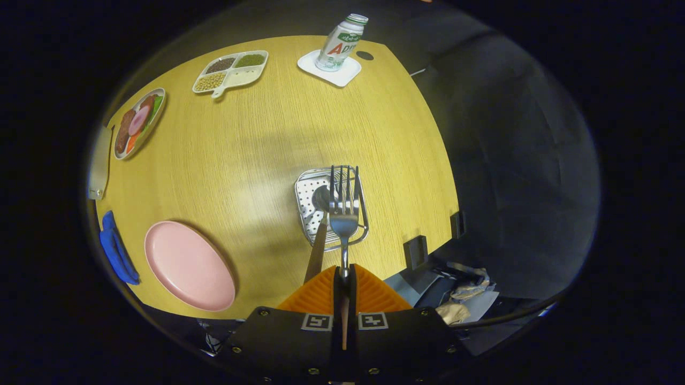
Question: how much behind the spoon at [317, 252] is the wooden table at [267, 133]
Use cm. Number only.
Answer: 9.7

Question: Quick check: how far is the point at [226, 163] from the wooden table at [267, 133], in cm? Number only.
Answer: 9.1

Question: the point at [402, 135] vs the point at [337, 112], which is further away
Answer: point at [402, 135]

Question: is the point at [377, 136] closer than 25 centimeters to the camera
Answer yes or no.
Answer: No.

